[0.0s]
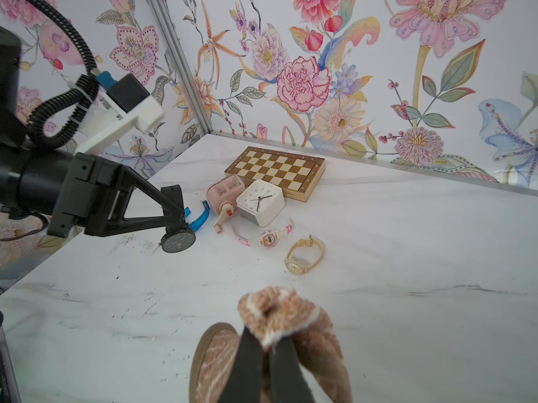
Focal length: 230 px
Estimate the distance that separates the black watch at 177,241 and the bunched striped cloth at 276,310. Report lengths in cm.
20.4
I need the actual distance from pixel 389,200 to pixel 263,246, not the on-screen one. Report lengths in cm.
27.1
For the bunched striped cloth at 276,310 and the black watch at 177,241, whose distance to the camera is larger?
black watch
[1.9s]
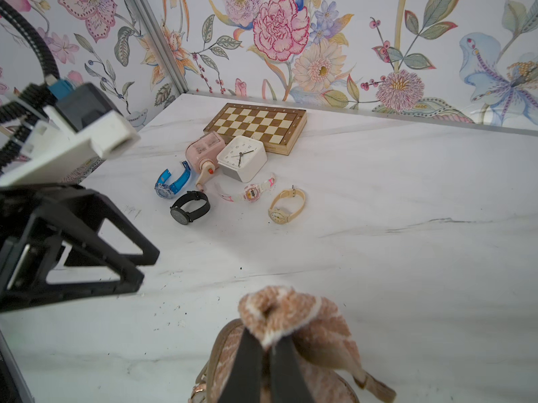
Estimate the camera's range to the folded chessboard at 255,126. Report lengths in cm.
54.1
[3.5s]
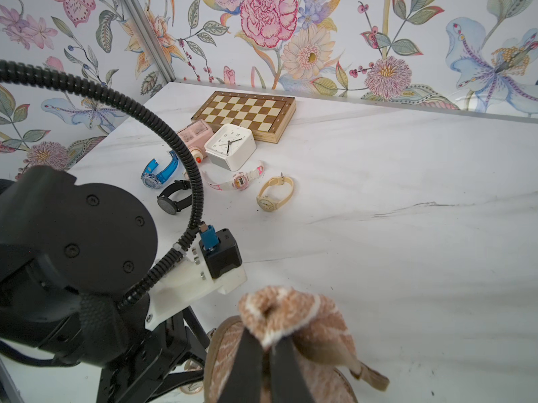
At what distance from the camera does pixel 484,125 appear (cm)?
41.3
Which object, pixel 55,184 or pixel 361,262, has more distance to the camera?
pixel 361,262
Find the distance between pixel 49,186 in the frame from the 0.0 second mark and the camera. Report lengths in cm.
17.3
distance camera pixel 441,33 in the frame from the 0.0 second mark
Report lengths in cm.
38.4
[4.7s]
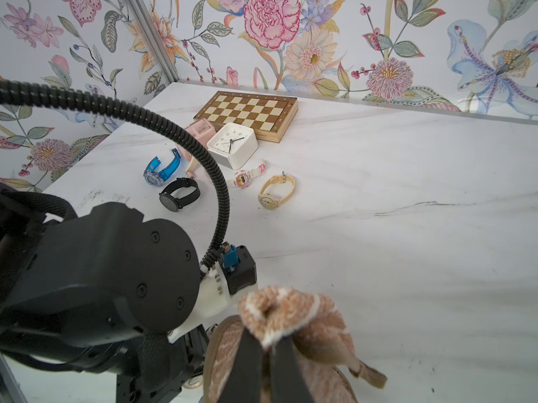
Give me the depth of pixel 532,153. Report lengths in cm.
36.9
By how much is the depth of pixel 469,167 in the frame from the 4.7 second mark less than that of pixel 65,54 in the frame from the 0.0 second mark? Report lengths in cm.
17.7
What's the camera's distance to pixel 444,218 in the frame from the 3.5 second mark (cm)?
33.7
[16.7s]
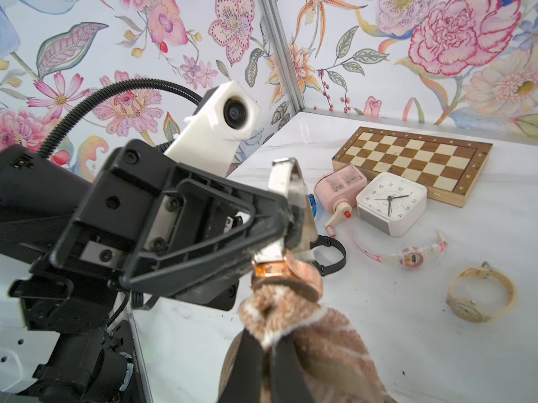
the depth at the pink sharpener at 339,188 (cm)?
42.0
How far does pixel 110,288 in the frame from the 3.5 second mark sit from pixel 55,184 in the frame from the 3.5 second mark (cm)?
5.3
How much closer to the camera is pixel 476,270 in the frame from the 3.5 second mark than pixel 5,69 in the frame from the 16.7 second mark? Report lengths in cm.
10.9
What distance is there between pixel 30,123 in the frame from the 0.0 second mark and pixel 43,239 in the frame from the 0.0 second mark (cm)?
63.6
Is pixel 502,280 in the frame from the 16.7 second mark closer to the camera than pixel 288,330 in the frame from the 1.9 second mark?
no
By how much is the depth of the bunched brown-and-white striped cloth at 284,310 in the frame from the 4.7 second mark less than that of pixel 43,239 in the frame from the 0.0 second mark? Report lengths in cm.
53.7
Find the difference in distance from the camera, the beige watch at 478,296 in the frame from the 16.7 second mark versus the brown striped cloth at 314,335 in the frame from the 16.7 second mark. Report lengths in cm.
20.9
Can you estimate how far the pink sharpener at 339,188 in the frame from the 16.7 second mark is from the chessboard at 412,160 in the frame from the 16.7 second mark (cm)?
14.9
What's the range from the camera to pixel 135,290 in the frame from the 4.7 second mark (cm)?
10.2
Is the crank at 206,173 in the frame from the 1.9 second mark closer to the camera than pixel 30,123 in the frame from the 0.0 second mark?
no
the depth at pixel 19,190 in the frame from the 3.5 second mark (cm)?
9.8
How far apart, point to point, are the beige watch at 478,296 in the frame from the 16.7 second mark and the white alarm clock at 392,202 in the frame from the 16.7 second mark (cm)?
15.3
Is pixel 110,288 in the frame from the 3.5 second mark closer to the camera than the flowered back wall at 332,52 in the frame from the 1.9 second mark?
yes
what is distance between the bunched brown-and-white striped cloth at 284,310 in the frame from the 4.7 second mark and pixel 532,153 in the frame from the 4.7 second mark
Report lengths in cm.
52.0
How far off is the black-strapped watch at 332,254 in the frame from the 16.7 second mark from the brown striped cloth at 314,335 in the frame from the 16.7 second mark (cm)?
33.4
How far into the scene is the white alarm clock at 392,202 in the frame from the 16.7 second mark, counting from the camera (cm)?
38.2
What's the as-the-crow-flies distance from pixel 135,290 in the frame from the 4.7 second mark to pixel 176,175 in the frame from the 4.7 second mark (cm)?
43.5
